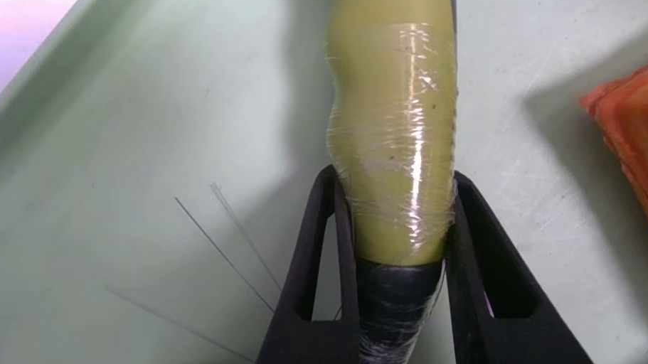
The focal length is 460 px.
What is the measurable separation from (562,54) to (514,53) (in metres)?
0.01

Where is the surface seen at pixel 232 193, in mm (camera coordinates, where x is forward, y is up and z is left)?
(128, -3, 25)

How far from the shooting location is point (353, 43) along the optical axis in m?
0.10

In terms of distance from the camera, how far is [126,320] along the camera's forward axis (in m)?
0.14

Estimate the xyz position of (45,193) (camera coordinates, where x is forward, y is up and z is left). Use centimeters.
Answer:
(13.1, -0.3, 7.6)

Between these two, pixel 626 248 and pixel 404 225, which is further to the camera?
pixel 626 248

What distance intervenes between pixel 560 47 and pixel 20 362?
0.18 m

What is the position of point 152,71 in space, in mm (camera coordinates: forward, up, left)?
(125, 29, 45)

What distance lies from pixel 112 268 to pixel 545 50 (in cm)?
13.3

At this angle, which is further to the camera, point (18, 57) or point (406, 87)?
point (18, 57)

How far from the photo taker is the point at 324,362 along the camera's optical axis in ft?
0.24

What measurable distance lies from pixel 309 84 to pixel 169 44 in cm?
3.8

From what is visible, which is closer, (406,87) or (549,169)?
(406,87)

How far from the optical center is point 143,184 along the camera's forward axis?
12.9 cm

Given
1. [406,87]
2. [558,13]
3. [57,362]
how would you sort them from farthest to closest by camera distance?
1. [57,362]
2. [558,13]
3. [406,87]

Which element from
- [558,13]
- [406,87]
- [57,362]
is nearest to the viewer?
[406,87]

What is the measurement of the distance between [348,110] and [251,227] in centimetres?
4.9

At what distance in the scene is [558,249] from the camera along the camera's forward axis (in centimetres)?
12.5

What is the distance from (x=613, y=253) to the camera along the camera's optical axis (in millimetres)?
124

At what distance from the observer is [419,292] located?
0.10 m

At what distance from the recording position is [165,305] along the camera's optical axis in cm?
13.4

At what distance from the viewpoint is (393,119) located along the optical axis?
94mm

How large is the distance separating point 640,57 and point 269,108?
0.10 m
